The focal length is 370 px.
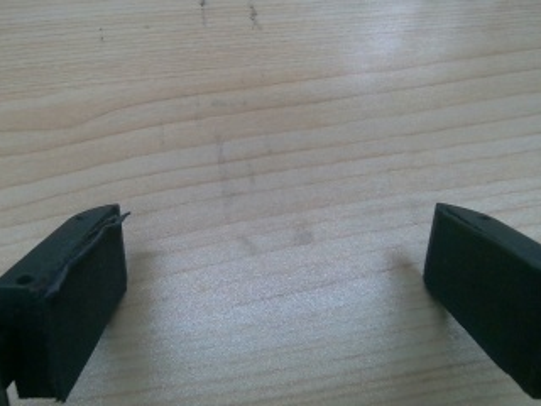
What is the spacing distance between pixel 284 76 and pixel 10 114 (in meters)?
0.103

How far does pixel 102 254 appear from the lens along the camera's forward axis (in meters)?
0.075

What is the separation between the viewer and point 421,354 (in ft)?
0.325

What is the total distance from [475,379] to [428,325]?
0.016 metres

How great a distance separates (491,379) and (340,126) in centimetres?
8.6

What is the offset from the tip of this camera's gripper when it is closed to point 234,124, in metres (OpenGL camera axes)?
(-0.012, 0.035, -0.015)

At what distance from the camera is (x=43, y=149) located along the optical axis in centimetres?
11.9

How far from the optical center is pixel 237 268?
0.346 ft

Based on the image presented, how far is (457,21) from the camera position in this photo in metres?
0.161

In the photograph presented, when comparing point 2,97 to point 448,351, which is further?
point 2,97

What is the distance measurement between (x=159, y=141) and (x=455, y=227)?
9.2 centimetres

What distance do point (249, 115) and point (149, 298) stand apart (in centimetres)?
7.1

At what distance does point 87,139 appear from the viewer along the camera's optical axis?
0.123 metres

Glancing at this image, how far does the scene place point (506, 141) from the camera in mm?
134

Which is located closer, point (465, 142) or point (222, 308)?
point (222, 308)

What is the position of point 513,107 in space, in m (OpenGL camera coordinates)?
(0.088, 0.035, -0.142)

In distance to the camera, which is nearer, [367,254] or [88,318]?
[88,318]

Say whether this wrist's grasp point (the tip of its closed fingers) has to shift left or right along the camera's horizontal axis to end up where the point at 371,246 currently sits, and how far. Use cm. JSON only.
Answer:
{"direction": "right", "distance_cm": 3.1}

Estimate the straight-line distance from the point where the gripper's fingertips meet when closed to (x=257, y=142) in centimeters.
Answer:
3.1

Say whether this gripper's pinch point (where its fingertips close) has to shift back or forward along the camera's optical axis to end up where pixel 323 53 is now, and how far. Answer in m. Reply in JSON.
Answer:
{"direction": "forward", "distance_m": 0.034}

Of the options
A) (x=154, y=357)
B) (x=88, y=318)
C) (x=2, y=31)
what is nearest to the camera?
(x=88, y=318)

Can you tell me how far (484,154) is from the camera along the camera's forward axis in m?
0.131

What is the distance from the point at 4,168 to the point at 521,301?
145mm

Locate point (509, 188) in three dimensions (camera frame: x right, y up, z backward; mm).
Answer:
(77, 5, -125)

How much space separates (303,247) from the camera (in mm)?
110

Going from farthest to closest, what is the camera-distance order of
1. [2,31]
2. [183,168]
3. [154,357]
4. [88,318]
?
[2,31], [183,168], [154,357], [88,318]

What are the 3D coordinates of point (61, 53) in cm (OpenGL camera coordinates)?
(-8.4, 6.1, -14.0)
